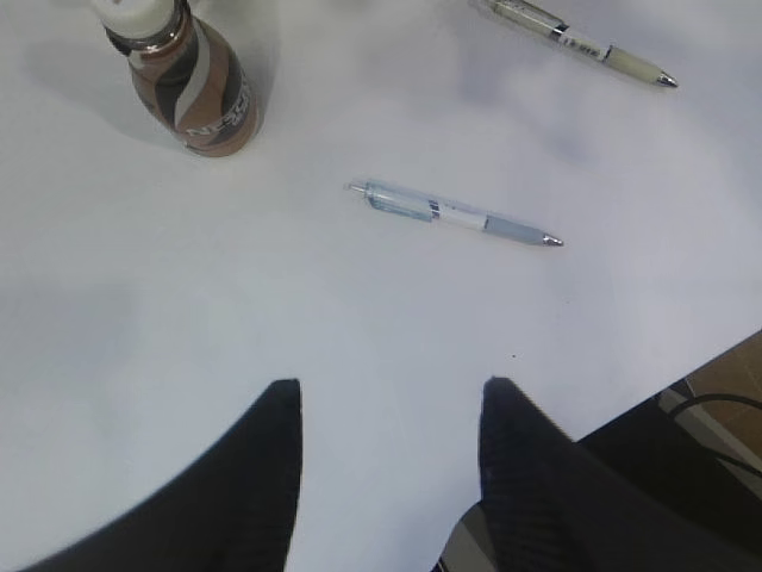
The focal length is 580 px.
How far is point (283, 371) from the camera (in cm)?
38.3
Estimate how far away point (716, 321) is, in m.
0.408
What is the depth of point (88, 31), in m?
0.393
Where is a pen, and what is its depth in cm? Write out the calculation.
Pixel: (385, 197)
Edges: (346, 187), (562, 244)
Size in the image = √((562 − 346)² + (244 − 187)²) = 223 px
Physical size ≈ 15.2 cm
Distance = focal length × physical size ÷ size in the image = 580 × 15.2 ÷ 223 = 39.5 cm
